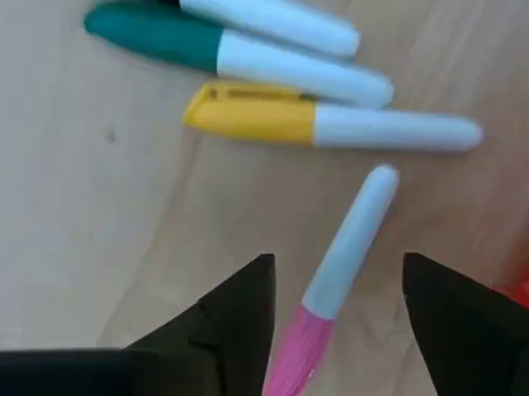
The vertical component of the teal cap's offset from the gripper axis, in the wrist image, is 6.7 centimetres up.
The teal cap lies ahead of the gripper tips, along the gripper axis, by 2.4 centimetres.
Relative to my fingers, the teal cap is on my left.
